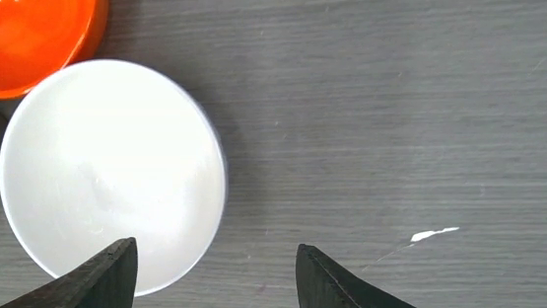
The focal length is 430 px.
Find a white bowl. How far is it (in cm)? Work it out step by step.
Location: (113, 163)
Opposite edges: (1, 149), (225, 200)
Apparent size = sqrt((225 - 1)^2 + (200 - 149)^2) = 230 px
Physical size ≈ 11.8 cm
Depth = focal length * physical size / apparent size = 430 * 11.8 / 230 = 22.1 cm
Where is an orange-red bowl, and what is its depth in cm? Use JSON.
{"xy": [3, 23], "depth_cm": 24.5}
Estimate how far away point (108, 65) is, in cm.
20.2
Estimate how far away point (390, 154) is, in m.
0.250
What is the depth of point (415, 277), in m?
0.258
